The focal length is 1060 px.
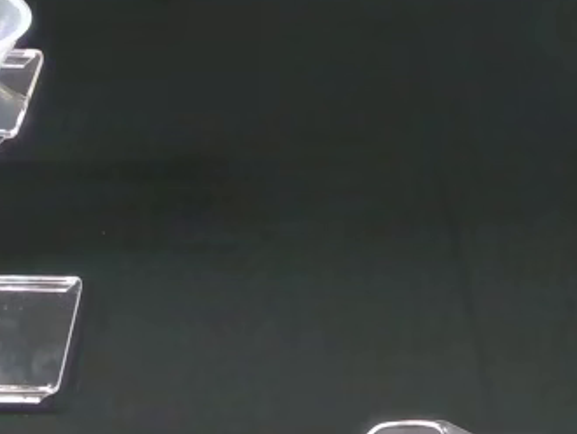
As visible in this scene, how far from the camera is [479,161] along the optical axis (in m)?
0.808

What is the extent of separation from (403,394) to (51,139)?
350mm

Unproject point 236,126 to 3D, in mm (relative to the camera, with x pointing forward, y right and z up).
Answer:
(835, -40, 71)

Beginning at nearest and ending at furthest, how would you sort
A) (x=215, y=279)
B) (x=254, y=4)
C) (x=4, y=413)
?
(x=4, y=413) < (x=215, y=279) < (x=254, y=4)

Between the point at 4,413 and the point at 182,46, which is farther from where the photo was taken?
the point at 182,46

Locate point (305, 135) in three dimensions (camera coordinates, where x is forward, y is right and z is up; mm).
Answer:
(829, 13, 64)

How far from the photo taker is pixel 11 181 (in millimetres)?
779

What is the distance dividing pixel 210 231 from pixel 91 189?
9.8 cm

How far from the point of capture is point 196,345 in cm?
66.2

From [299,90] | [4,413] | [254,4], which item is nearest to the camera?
[4,413]

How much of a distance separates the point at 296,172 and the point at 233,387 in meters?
0.210

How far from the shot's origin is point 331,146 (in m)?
0.818

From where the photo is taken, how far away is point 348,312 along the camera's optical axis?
0.687 meters

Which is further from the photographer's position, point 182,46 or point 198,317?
point 182,46

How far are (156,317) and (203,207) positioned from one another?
4.40 inches

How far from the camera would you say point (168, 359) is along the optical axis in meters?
0.653

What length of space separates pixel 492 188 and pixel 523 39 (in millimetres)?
215

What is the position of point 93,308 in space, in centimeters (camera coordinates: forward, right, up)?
(68.4, -12.5, -5.9)

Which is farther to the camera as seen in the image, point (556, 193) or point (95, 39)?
point (95, 39)

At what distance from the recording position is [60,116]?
83.9 centimetres

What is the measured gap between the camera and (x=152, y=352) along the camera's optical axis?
656mm

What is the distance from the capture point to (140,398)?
2.068 feet

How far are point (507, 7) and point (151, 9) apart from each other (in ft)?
1.071
